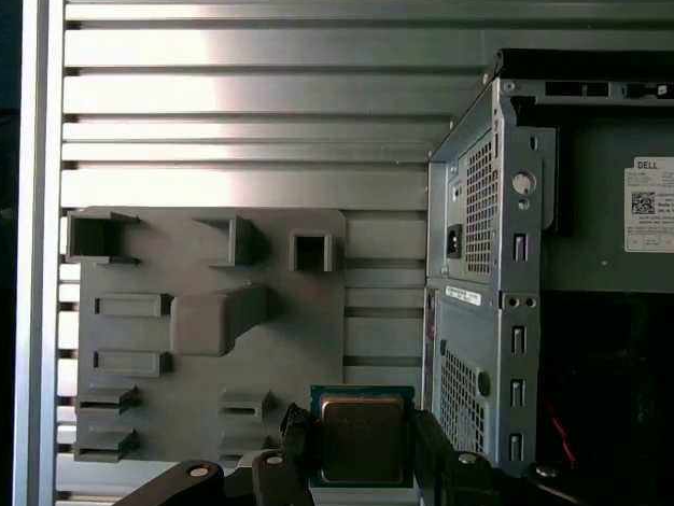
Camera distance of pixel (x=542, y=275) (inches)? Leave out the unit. 7.4
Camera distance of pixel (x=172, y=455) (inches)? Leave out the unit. 13.6
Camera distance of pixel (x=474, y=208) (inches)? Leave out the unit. 10.4
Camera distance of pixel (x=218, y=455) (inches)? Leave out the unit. 13.4
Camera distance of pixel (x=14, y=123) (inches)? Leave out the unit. 49.7
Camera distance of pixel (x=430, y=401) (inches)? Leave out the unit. 12.0
